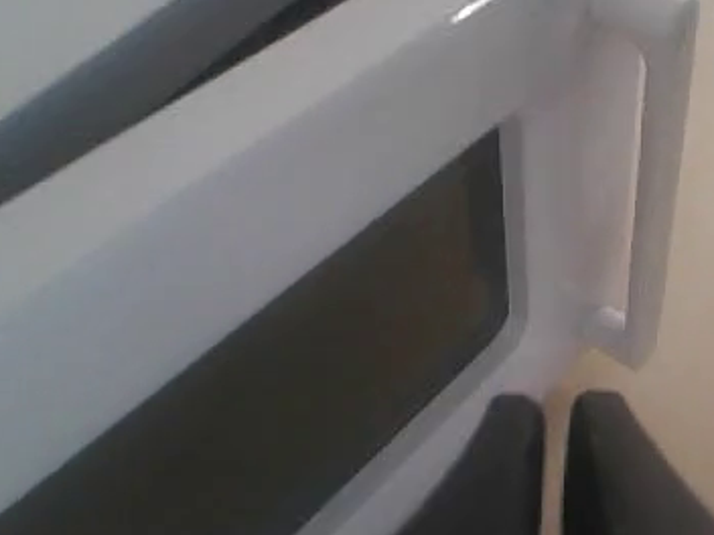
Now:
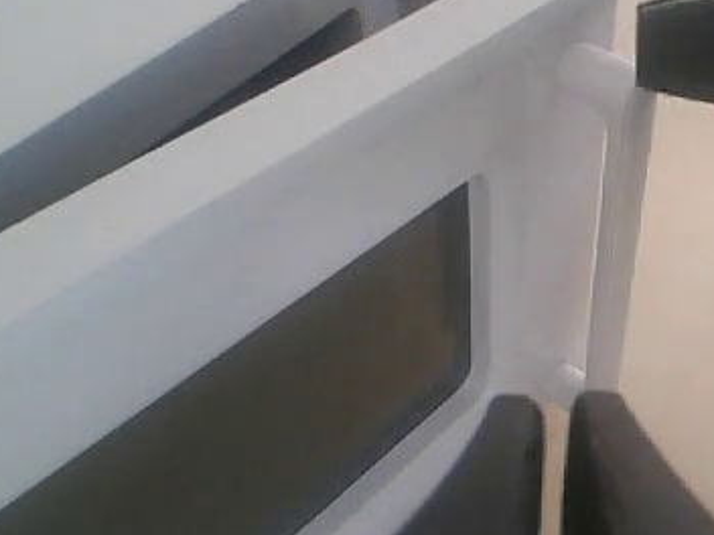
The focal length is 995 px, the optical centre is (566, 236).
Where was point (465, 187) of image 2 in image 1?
[496, 131]
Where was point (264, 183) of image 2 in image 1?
[286, 138]
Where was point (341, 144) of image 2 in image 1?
[364, 93]
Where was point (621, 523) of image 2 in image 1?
on the gripper
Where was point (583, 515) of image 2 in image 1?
on the gripper
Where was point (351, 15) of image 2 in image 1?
out of view
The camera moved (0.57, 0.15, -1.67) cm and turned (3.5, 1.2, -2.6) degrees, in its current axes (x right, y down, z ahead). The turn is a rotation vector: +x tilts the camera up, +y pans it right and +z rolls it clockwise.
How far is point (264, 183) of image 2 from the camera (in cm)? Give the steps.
In image 1: (286, 138)
Lens distortion: small
With the camera's turn undone = (286, 138) rotated by (-3.5, -1.2, 2.6) degrees = (268, 186)
Shift in x = 268 − 264 = 4 px, too small to triangulate
Estimated depth ≈ 25.6 cm
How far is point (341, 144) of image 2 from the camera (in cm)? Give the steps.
In image 1: (364, 93)
Lens distortion: small
With the camera's turn undone = (364, 93) rotated by (-3.5, -1.2, 2.6) degrees = (349, 145)
Shift in x = 349 − 341 = 8 px, too small to triangulate
Estimated depth ≈ 27.4 cm
